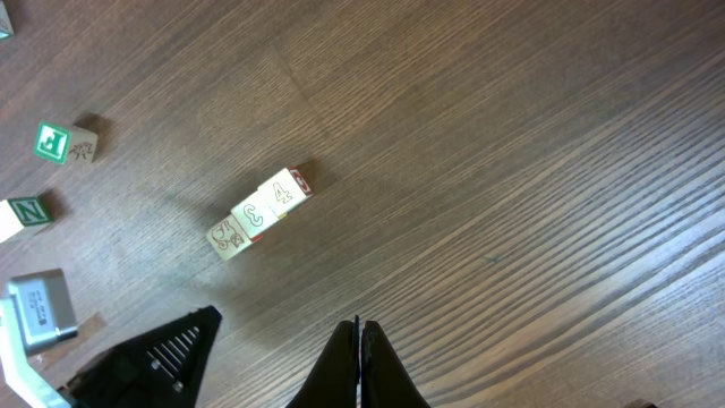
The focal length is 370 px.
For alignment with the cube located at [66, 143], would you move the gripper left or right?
left
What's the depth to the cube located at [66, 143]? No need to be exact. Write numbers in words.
thirty-one centimetres
